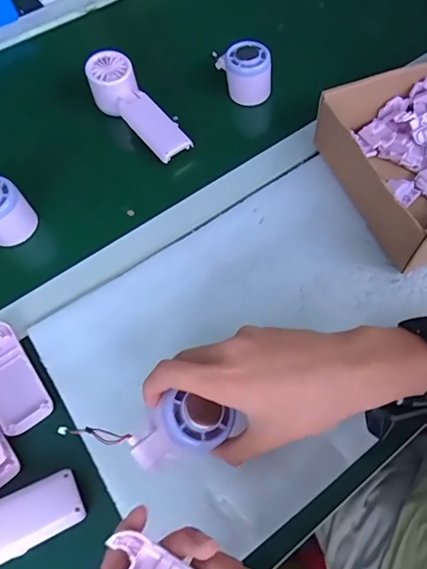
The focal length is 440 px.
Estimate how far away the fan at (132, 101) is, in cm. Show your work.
Opposite edges: (92, 55), (171, 159)
True size ≈ 15.7 cm
Size in pixels = √((171 - 92)² + (159 - 55)²) = 131 px
Depth = focal length · true size / size in pixels = 440 · 15.7 / 131 = 52.7 cm
